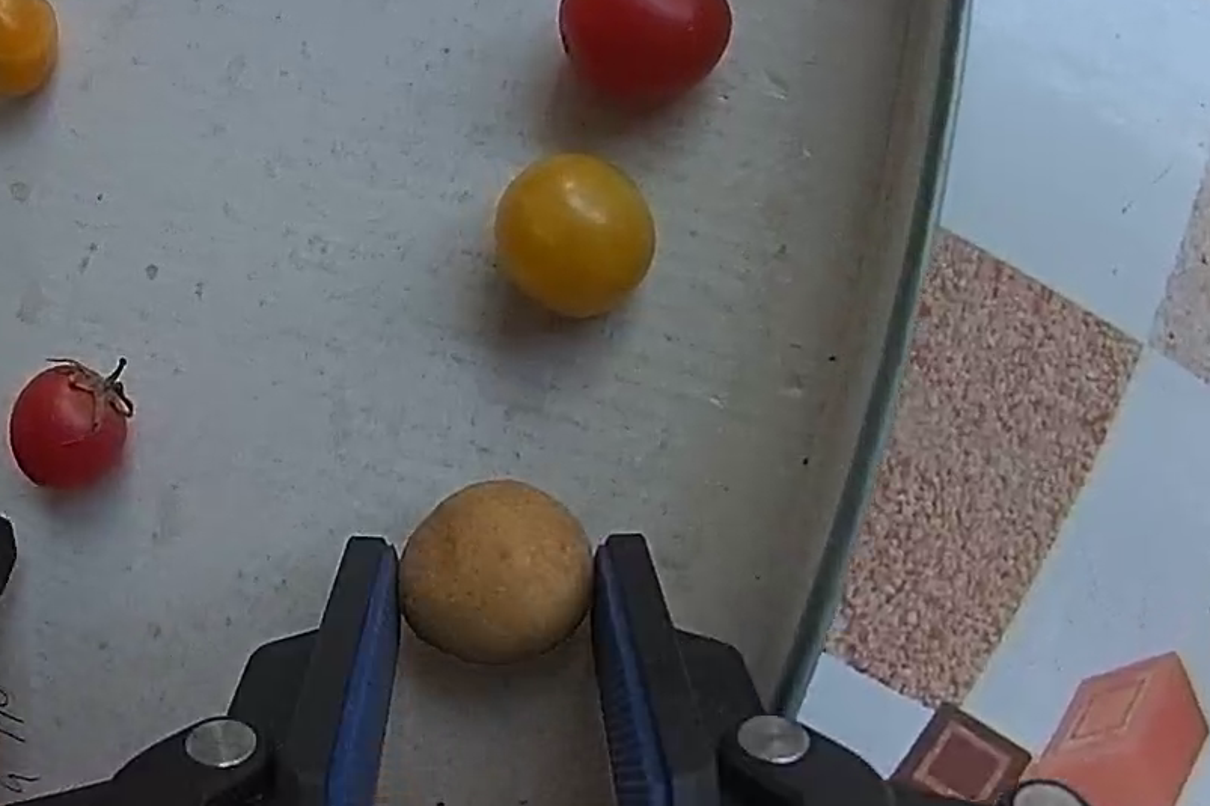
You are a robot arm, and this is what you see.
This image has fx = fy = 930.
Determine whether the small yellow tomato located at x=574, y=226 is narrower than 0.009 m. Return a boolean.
false
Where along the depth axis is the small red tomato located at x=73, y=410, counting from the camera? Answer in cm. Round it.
13 cm
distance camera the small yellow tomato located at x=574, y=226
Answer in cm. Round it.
12 cm
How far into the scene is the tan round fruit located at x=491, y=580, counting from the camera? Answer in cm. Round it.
11 cm
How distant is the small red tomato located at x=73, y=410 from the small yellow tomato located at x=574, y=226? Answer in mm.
82 mm
